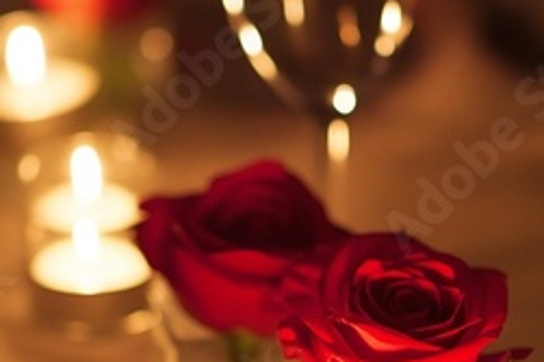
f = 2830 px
Estimate the camera's range to the wine glass stem.
about 107.8 cm
is the camera less than 210 cm away from the spot at pixel x=415, y=274
yes
Which is nearer to us in this shot, the spot at pixel x=248, y=14 or the spot at pixel x=482, y=20?
the spot at pixel x=248, y=14
i need the depth for the spot at pixel x=85, y=272
about 103.8 cm
What is the distance between the wine glass stem at x=339, y=172 and the spot at pixel x=85, y=272, measured point to point?
about 10.9 cm
